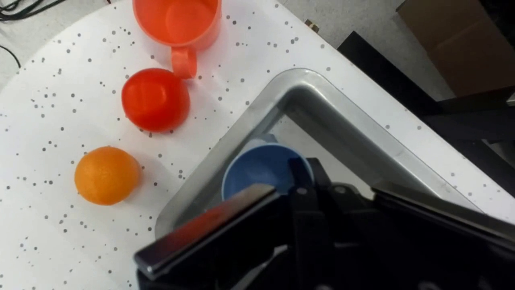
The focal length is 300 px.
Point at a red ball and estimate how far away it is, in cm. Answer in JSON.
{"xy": [155, 100], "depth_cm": 19.6}
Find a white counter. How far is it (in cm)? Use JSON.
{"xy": [48, 225], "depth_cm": 23.7}
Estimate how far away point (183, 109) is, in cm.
20.8
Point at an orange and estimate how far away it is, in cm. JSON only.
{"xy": [105, 175], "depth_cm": 20.2}
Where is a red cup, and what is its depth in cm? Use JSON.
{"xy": [177, 20], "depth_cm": 22.4}
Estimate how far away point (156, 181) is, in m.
0.233
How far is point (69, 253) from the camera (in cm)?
23.7
